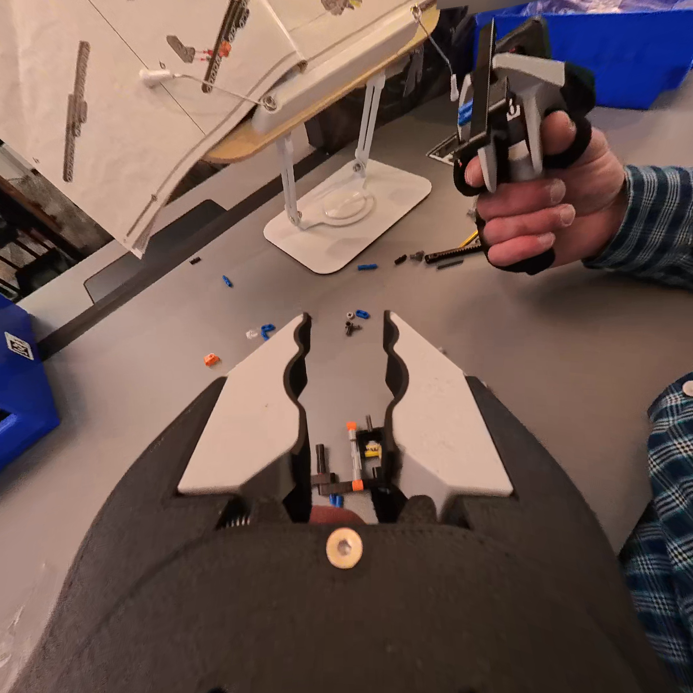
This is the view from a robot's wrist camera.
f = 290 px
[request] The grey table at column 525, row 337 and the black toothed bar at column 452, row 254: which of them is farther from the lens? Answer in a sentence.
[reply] The black toothed bar is the farther one.
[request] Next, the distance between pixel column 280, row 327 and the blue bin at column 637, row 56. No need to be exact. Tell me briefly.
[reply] roughly 0.58 m
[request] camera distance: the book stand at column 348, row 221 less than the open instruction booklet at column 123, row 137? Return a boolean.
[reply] false
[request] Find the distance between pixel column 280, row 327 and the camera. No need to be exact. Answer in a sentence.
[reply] Its depth is about 0.35 m.
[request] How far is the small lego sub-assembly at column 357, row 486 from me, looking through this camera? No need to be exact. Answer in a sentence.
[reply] The camera is 0.23 m from the small lego sub-assembly at column 357, row 486.
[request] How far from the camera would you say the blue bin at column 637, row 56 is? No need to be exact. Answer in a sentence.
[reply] The depth is 0.38 m.
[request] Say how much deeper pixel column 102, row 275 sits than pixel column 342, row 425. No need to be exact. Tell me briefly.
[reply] by 0.20 m
